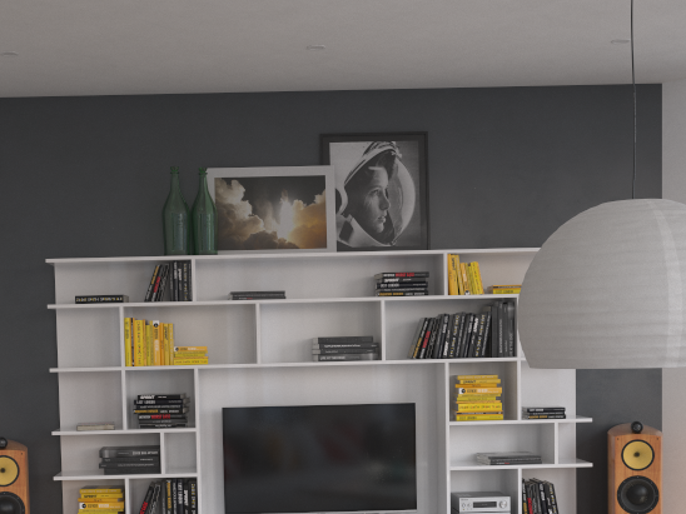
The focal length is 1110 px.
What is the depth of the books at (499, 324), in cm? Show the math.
Opposite edges: (499, 300), (499, 356)
Real span: about 32.2 cm
Apparent span = 356 - 300 = 56 px
Distance from the camera = focal length * real span / apparent span = 1110 * 32.2 / 56 = 638.2 cm
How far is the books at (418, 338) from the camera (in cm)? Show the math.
Opposite edges: (427, 317), (412, 358)
Real span: about 24.5 cm
Apparent span = sqrt((427 - 412)^2 + (358 - 317)^2) = 44 px
Distance from the camera = focal length * real span / apparent span = 1110 * 24.5 / 44 = 618.1 cm
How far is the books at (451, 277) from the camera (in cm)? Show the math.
Opposite edges: (449, 254), (452, 295)
Real span: about 23.2 cm
Apparent span = sqrt((452 - 449)^2 + (295 - 254)^2) = 41 px
Distance from the camera = focal length * real span / apparent span = 1110 * 23.2 / 41 = 628.1 cm
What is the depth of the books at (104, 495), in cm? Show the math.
Opposite edges: (80, 495), (123, 495)
Real span: about 24.9 cm
Apparent span = 123 - 80 = 43 px
Distance from the camera = focal length * real span / apparent span = 1110 * 24.9 / 43 = 642.8 cm
